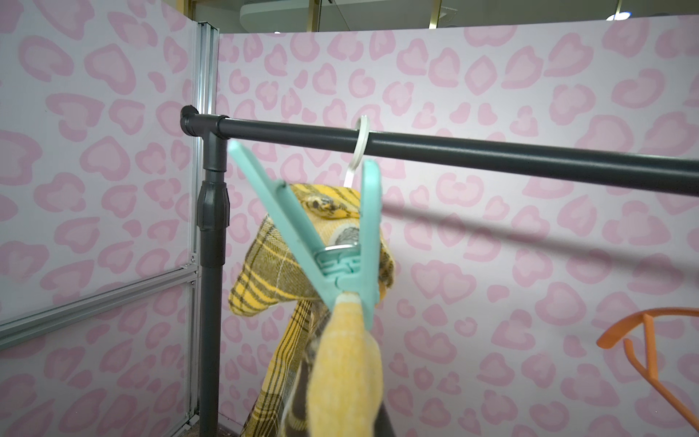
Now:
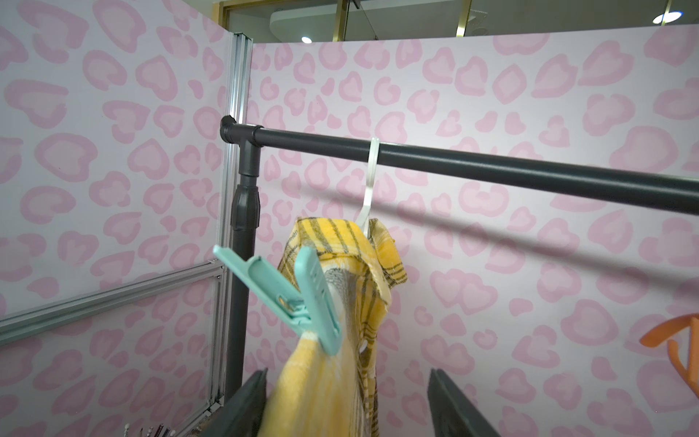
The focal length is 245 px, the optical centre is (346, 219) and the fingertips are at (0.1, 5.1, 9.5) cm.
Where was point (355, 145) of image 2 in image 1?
[332, 133]
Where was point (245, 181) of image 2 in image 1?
[211, 176]
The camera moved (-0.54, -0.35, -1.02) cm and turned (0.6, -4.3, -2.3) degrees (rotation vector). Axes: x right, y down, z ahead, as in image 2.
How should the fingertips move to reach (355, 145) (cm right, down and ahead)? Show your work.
In image 1: (332, 133)
Lens distortion: small
Corrected for the turn = (332, 133) rotated by (-0.6, 4.3, 2.3) degrees = (354, 136)
Disparity in y = 136 - 145 = -9 px, too small to triangulate
Depth by eye ≈ 22.2 cm
Right of the camera ≈ 0.7 cm
Down from the camera ≈ -6.3 cm
Offset = (right, down, depth) - fingertips = (0.7, -6.3, 22.2) - (0.1, 5.1, 9.5) = (0.6, -11.4, 12.7) cm
Between the fingers? no
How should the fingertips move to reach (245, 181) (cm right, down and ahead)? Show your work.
In image 1: (211, 176)
Lens distortion: small
Corrected for the turn = (211, 176) rotated by (-0.6, 4.3, 2.3) degrees = (236, 175)
Disparity in x = 236 - 245 = -9 px, too small to triangulate
Depth by eye ≈ 29.0 cm
Right of the camera ≈ -12.0 cm
Down from the camera ≈ -4.2 cm
Offset = (right, down, depth) - fingertips = (-12.0, -4.2, 29.0) - (0.1, 5.1, 9.5) = (-12.1, -9.3, 19.5) cm
Between the fingers? no
